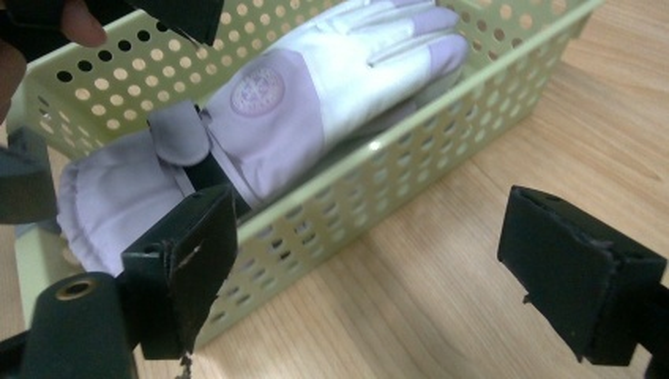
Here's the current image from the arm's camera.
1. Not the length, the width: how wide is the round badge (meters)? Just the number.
0.029
